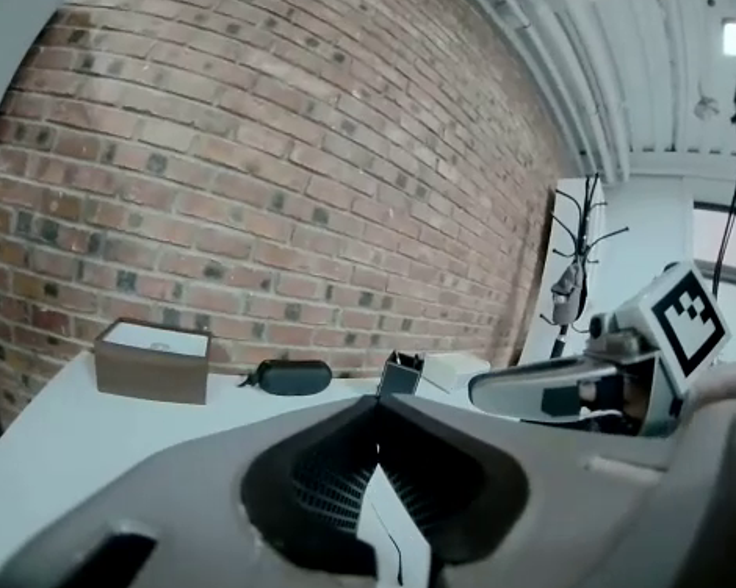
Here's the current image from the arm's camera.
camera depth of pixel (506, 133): 87 centimetres
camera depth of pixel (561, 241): 113 centimetres
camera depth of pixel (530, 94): 95 centimetres
